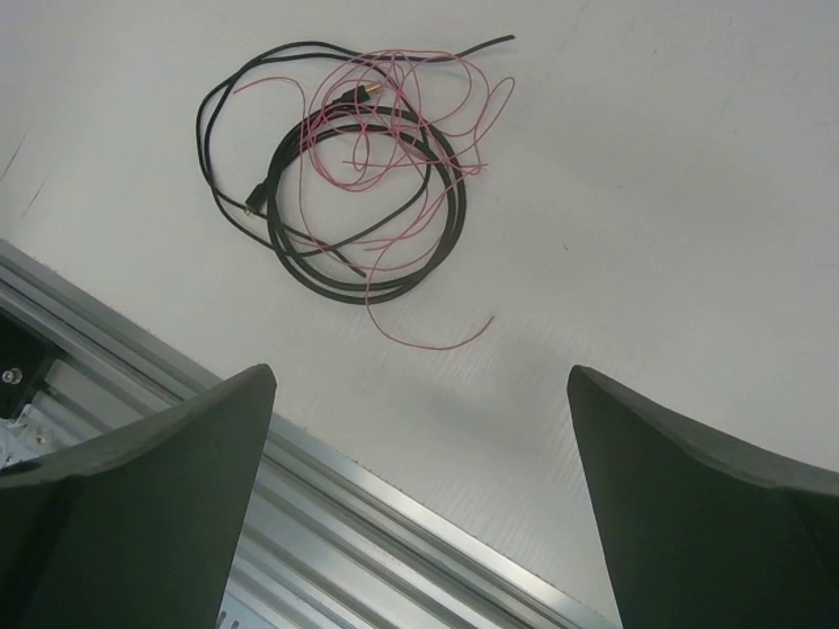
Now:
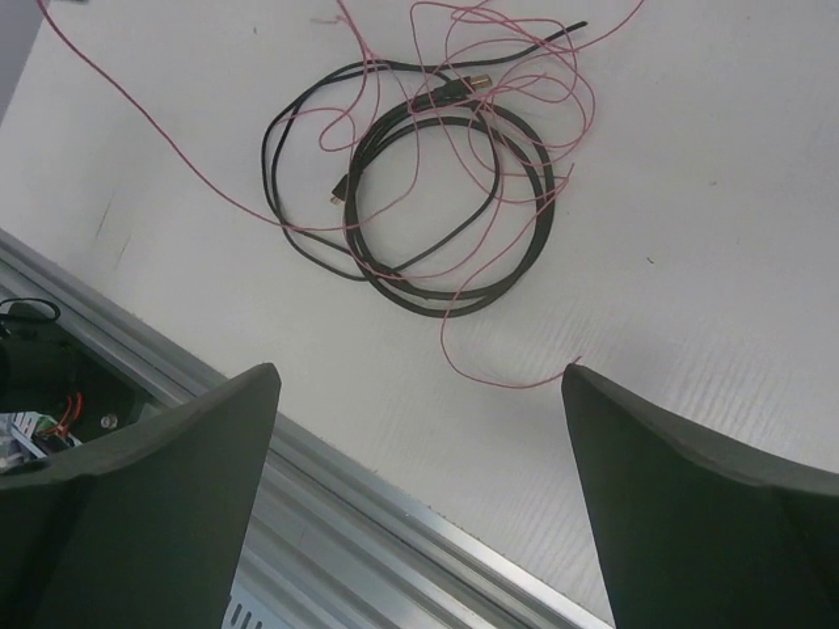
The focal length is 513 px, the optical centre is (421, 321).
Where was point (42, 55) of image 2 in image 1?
out of view
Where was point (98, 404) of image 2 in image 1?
[4, 360]
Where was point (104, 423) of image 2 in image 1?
[6, 378]
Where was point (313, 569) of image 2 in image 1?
hidden
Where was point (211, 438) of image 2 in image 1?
on the gripper
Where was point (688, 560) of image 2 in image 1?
on the gripper
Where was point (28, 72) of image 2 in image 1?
out of view
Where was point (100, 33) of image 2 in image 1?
out of view
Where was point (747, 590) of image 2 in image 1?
on the gripper
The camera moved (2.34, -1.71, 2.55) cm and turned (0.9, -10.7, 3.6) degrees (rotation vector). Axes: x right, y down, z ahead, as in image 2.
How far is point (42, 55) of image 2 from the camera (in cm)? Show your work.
In image 1: out of view, so can't triangulate
Estimated depth ≈ 54.5 cm
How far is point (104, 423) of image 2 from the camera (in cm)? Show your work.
In image 1: (6, 378)
Lens distortion: small
Without the rotation = (6, 378) rotated by (-0.9, 10.7, -3.6) degrees = (148, 399)
Disparity in x = 148 - 104 = 44 px
Pixels from centre = 148 - 421 = -273 px
Depth = (focal length * move right - pixels from centre * move ahead) / disparity = (513 * 2.34 - (-273) * 2.55) / 44 = (1200.42 - (-696.15)) / 44 = 1896.57 / 44 = 43.1 cm
